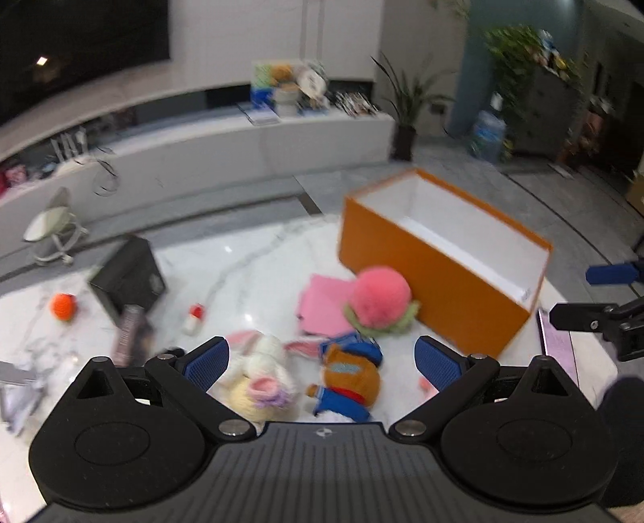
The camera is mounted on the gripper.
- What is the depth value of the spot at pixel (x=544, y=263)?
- around 391mm
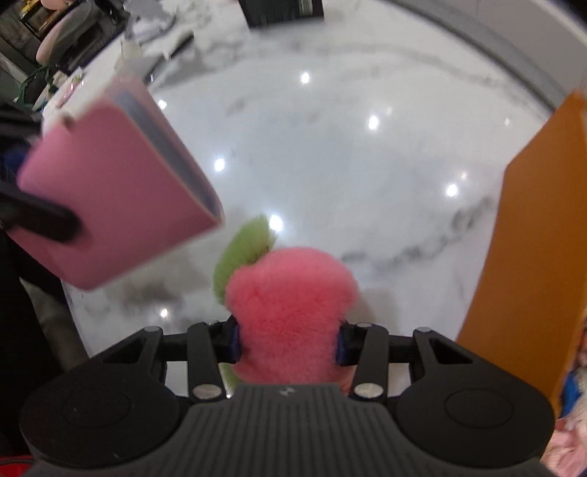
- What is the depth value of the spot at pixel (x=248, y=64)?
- around 248mm
